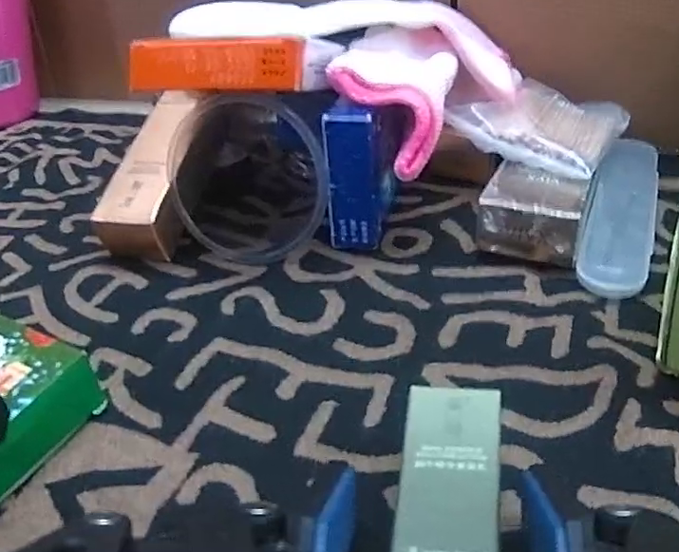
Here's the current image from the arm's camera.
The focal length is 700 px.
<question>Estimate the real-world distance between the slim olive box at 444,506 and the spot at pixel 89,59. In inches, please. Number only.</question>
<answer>18.5</answer>
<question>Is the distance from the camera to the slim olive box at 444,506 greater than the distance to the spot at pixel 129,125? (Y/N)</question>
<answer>N</answer>
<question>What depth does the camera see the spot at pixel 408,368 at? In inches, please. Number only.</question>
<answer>8.6</answer>
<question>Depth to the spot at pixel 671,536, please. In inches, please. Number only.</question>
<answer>3.1</answer>
